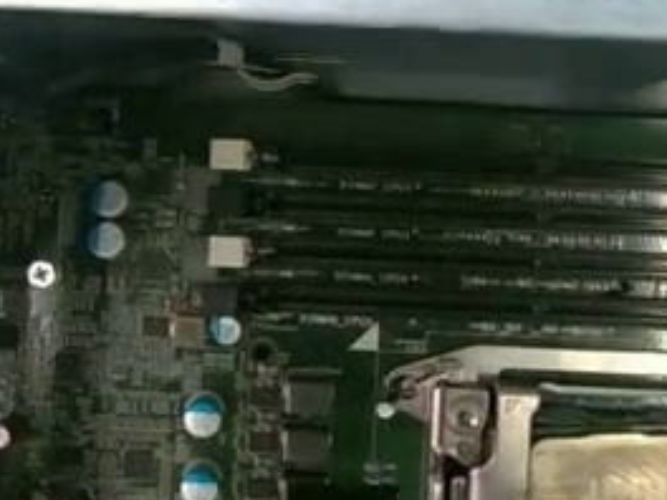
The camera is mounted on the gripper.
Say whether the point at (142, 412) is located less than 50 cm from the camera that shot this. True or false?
True.
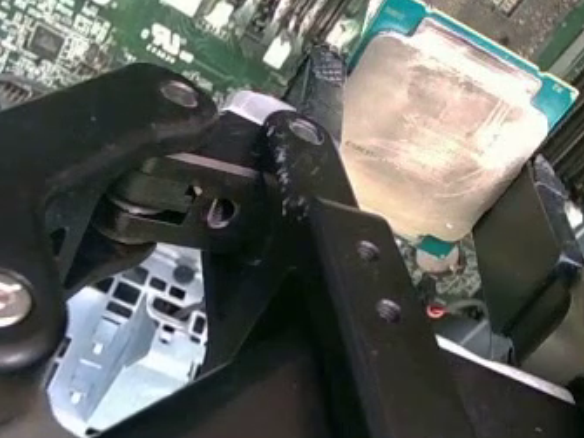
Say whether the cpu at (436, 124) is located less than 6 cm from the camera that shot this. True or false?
False.
